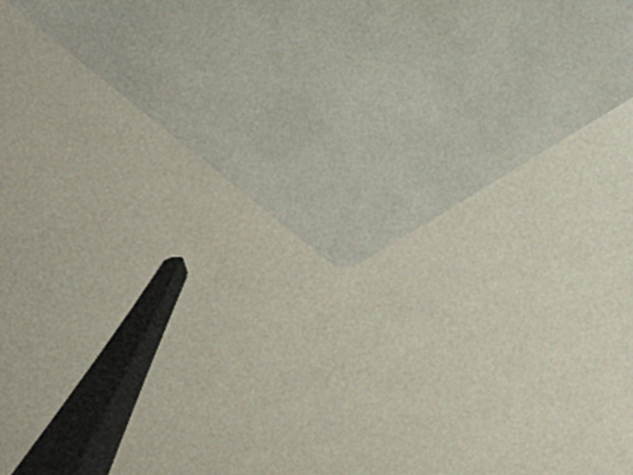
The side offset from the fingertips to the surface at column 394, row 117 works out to 7mm to the left.
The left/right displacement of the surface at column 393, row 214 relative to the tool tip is 9mm to the left.
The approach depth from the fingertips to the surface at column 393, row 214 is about 214mm.
